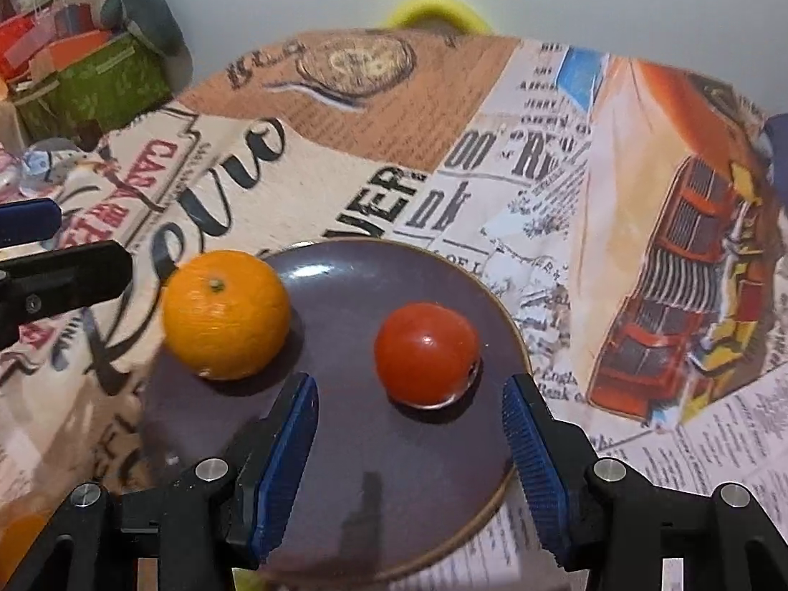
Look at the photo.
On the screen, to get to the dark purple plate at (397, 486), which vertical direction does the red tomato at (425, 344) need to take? down
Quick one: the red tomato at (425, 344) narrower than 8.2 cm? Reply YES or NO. YES
